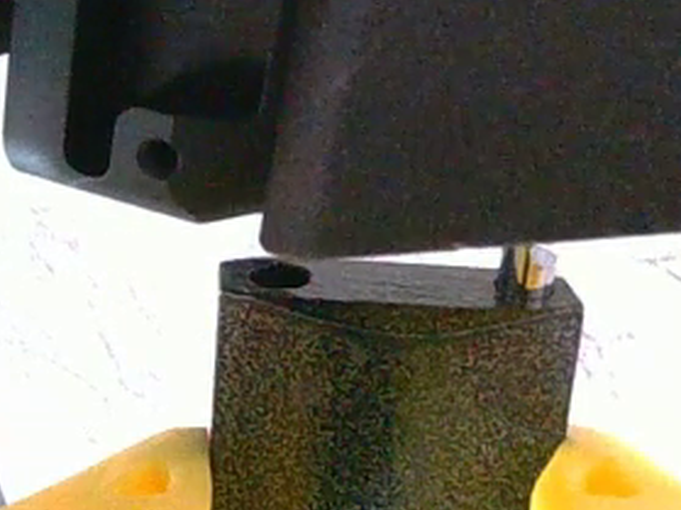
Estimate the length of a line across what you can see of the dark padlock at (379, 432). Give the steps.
Real span ≈ 3.0 cm
Edge pixels: (213, 423), (557, 442)
Apparent span = sqrt((557 - 213)^2 + (442 - 423)^2) = 345 px
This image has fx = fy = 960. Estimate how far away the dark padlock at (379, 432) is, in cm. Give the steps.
Depth = focal length * real span / apparent span = 960 * 3.0 / 345 = 8.3 cm
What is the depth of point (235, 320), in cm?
8.3
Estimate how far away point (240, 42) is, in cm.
6.6
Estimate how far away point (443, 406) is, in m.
0.080
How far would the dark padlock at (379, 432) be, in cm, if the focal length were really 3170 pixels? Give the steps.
Depth = focal length * real span / apparent span = 3170 * 3.0 / 345 = 27.6 cm
